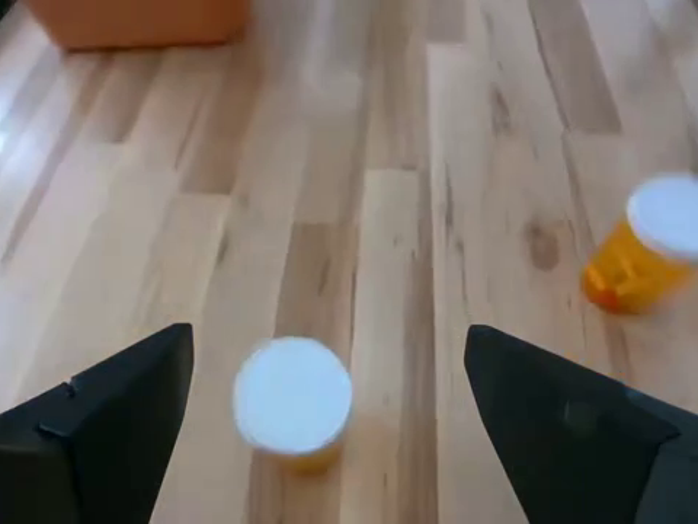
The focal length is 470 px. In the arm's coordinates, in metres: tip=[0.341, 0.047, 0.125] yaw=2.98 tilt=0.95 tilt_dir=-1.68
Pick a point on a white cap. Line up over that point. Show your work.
White cap: pixel (291, 395)
Spot straight below the gripper: (341, 432)
Error right in the picture ≈ -0.018 m
Error up in the picture ≈ 0.013 m
Picture right, in the arm's axes = (cos(yaw), sin(yaw)) = (cos(2.98), sin(2.98)) = (-0.987, 0.161)
Picture up, in the arm's axes = (-sin(yaw), cos(yaw)) = (-0.161, -0.987)
Move = error right × picture right + error up × picture up = -0.018 × (-0.987, 0.161) + 0.013 × (-0.161, -0.987) = (0.016, -0.016) m
Goal = tip + move = (0.341, 0.047) + (0.016, -0.016) = (0.357, 0.031) m
Distance to move = √(0.016² + (-0.016)²) = 0.023 m
Lined up already (within 0.02 m)? 0.023 ≥ 0.02, so no
